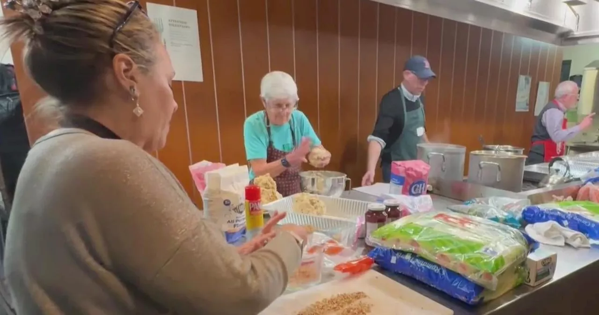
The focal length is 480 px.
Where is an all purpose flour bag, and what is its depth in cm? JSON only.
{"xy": [227, 199], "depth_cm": 171.9}
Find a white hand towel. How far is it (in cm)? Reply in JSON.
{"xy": [556, 235], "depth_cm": 186.0}
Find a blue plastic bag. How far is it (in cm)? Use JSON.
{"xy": [428, 273], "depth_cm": 150.8}
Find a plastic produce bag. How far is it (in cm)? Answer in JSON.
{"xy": [457, 243], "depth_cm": 150.5}
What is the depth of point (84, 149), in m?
1.08
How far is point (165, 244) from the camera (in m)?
1.07
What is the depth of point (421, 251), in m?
1.54
